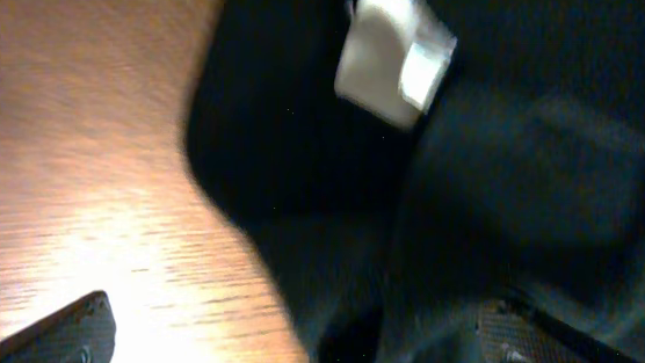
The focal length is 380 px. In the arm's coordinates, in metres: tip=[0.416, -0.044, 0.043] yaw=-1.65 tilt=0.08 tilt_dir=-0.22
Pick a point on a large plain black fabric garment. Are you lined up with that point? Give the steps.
Large plain black fabric garment: at (498, 204)
Spot straight below the gripper: (295, 225)
Error right in the image: about 0.069 m
Error up in the image: about 0.011 m
Image right, in the arm's axes = (cos(yaw), sin(yaw)) = (cos(-1.65), sin(-1.65)) = (-0.079, -0.997)
Image up, in the arm's axes = (-sin(yaw), cos(yaw)) = (0.997, -0.079)
Move = error right * image right + error up * image up = 0.069 * (-0.079, -0.997) + 0.011 * (0.997, -0.079) = (0.006, -0.070) m
New position = tip + move = (0.416, -0.044) + (0.006, -0.070) = (0.422, -0.114) m
Distance to move = sqrt(0.006^2 + (-0.070)^2) = 0.070 m
Lined up (within 0.02 m)? 0.070 >= 0.02, so no
